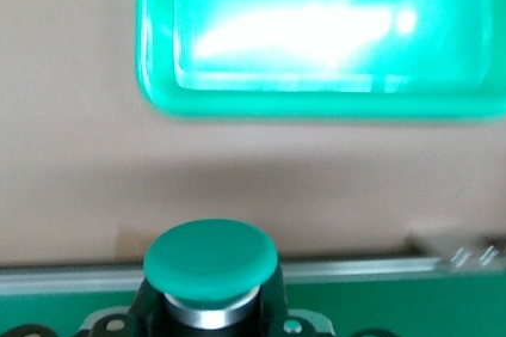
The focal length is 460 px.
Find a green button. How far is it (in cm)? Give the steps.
Pixel: (204, 262)
Edges: (144, 261), (277, 261)
Apparent span = 277 - 144 = 133 px
True span: about 3.9 cm
Distance = focal length * true span / apparent span = 460 * 3.9 / 133 = 13.5 cm
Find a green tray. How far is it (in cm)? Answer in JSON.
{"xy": [258, 25], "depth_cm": 31.3}
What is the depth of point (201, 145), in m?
0.320
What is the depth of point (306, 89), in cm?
31.3
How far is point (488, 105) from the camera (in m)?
0.285
